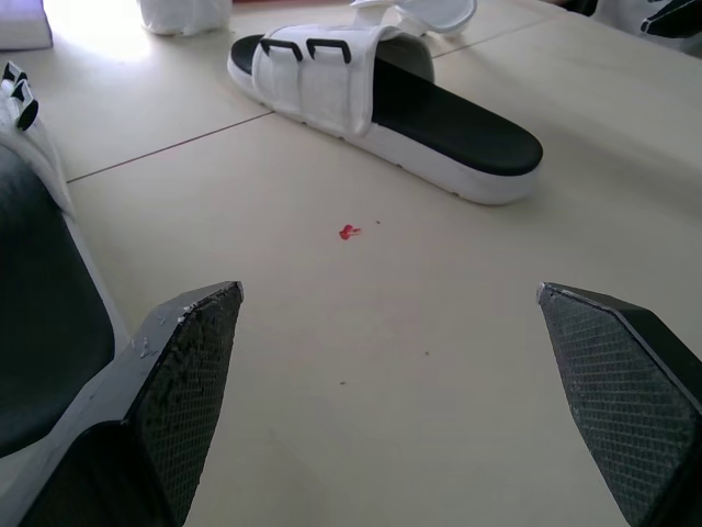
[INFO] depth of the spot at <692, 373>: 6 centimetres.
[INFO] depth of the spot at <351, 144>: 32 centimetres.
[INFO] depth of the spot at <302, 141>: 32 centimetres.
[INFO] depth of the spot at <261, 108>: 35 centimetres.
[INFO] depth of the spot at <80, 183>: 26 centimetres.
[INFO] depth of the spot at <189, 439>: 7 centimetres.
